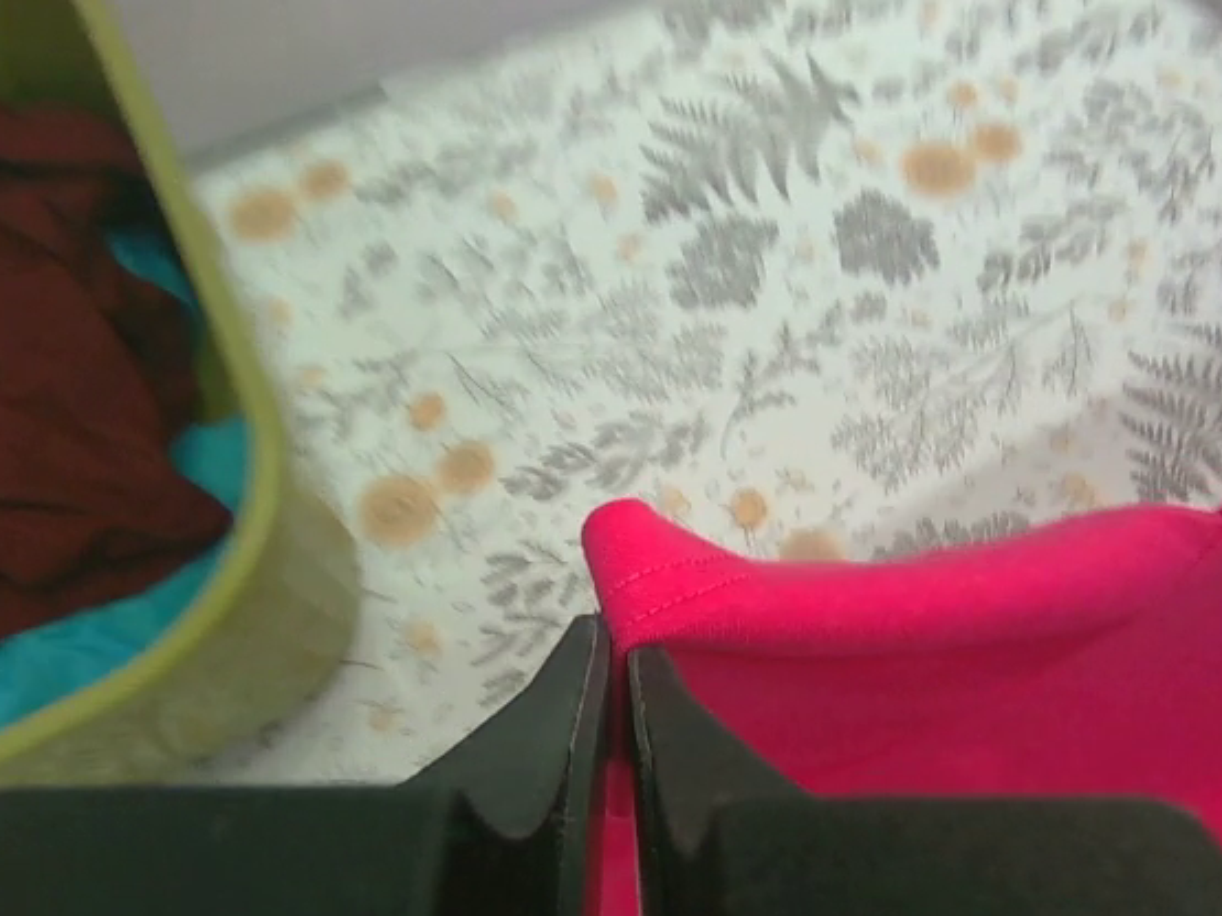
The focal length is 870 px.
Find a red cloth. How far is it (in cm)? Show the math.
Location: (62, 364)
Edges: (81, 115), (81, 606)
Span in pixels = 606 - 115 = 491 px
Actual span ≈ 22.8 cm
Distance from the camera = focal length * actual span / span in pixels = 870 * 22.8 / 491 = 40.4 cm
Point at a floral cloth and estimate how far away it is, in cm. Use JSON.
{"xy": [862, 280], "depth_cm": 46.8}
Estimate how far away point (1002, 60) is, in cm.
51.6
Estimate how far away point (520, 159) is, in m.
0.498
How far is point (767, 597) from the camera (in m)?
0.151
